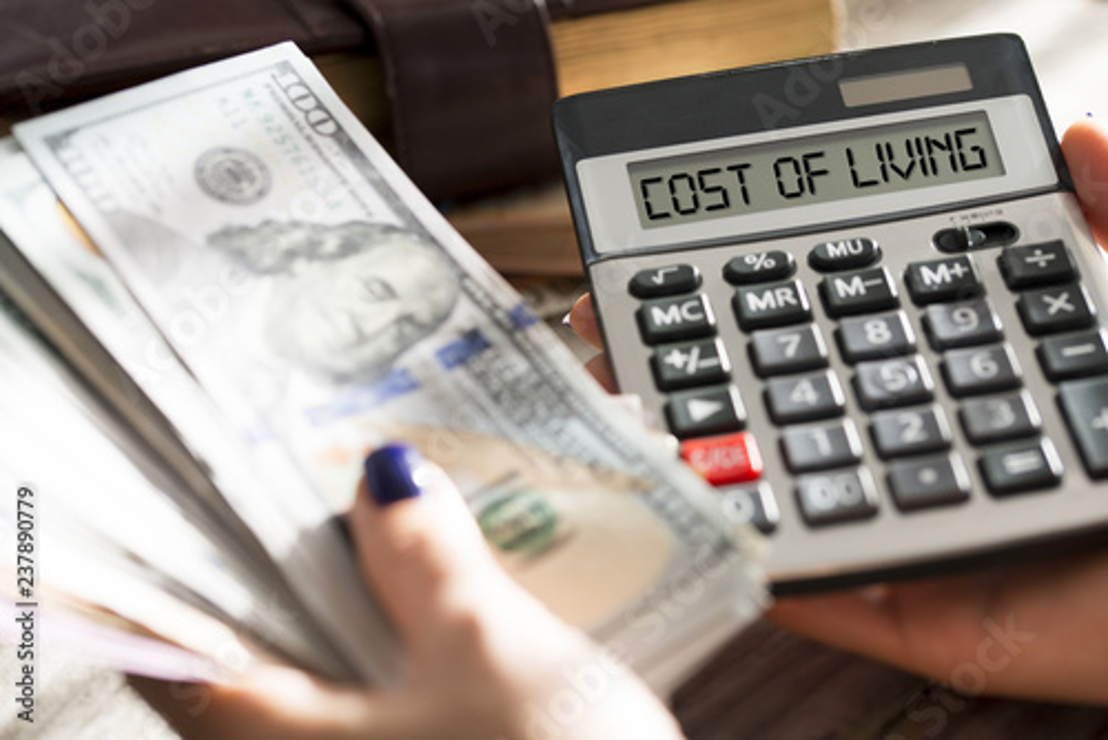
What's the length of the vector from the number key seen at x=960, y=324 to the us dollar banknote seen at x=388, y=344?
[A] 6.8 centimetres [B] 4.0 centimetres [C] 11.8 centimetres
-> C
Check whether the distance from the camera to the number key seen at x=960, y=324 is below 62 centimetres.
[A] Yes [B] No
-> A
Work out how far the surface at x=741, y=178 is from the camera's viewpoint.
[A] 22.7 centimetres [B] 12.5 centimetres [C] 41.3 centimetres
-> C
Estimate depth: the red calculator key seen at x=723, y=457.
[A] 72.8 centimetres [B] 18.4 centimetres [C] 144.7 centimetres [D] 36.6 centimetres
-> D
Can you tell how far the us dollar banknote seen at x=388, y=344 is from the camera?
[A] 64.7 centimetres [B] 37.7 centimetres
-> B
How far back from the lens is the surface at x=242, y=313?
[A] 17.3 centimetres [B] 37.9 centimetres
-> B
